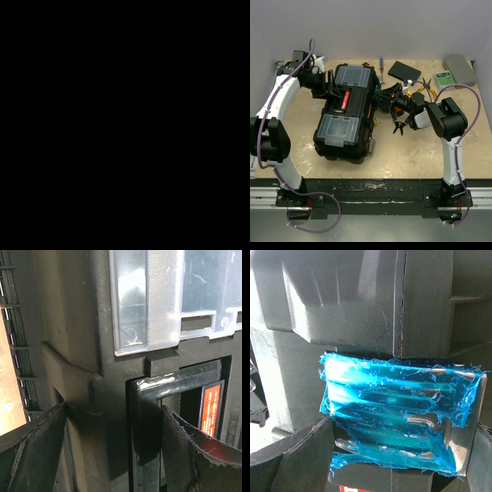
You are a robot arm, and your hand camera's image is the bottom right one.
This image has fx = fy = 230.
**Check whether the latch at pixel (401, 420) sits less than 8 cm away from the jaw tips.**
yes

